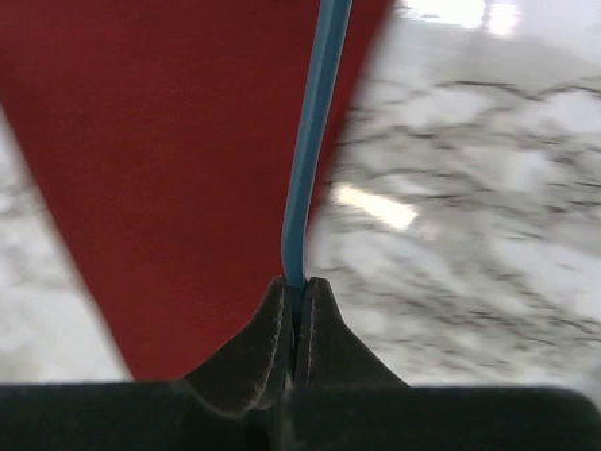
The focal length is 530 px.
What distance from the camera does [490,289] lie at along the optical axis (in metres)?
0.21

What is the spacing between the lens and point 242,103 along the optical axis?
0.23 metres

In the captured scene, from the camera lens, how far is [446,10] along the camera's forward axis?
18.4cm

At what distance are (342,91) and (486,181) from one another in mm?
66

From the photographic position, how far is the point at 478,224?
20.1cm

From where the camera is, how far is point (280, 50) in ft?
0.71

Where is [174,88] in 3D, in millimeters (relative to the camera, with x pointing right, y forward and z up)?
(-57, 244, 63)

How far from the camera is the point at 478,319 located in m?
0.21

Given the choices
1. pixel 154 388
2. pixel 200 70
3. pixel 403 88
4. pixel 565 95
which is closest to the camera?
pixel 154 388

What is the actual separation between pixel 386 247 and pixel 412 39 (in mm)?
83

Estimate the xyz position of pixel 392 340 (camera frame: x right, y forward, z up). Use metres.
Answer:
(0.040, 0.232, -0.051)

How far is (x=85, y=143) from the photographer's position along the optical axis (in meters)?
0.28

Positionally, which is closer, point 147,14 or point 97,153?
point 147,14

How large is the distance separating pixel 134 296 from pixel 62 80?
118 millimetres

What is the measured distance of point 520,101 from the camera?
182mm

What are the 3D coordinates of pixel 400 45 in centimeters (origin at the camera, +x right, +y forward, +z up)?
(3.7, 19.5, 6.7)

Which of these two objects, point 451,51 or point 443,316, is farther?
point 443,316

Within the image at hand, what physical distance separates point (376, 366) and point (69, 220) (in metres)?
0.26

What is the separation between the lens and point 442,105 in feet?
0.64

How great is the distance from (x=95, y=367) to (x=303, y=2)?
9.80 inches

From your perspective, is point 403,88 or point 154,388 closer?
point 154,388

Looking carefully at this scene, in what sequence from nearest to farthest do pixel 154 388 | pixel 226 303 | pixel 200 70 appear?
pixel 154 388 < pixel 200 70 < pixel 226 303

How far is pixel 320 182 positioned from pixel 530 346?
107 millimetres
